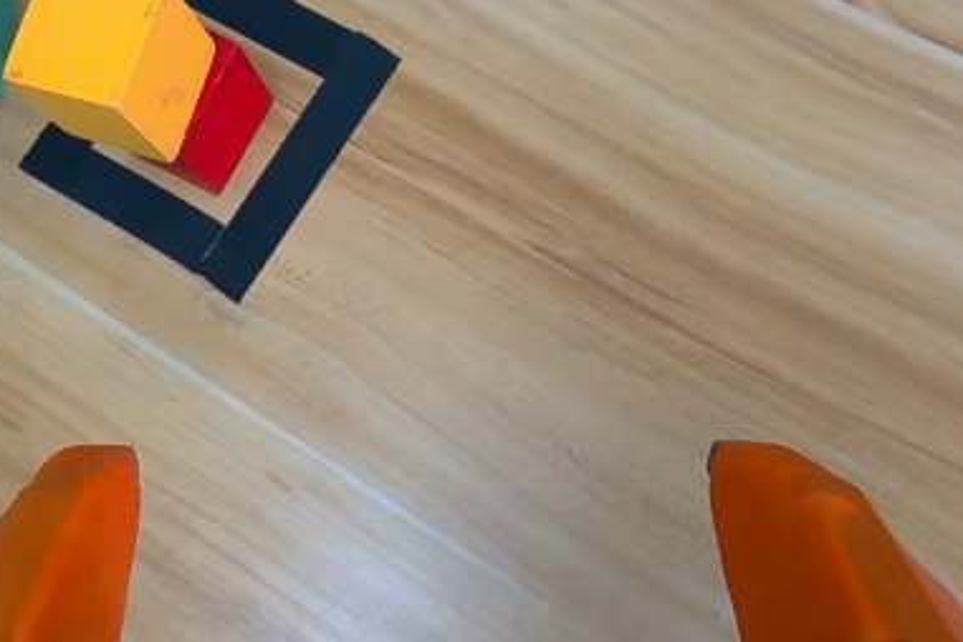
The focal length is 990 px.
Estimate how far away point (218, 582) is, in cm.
32.9
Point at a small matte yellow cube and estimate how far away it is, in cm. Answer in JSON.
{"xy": [109, 54], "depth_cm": 27.2}
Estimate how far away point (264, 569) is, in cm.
32.7
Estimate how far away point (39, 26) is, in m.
0.277
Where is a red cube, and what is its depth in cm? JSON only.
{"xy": [231, 109], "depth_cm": 32.4}
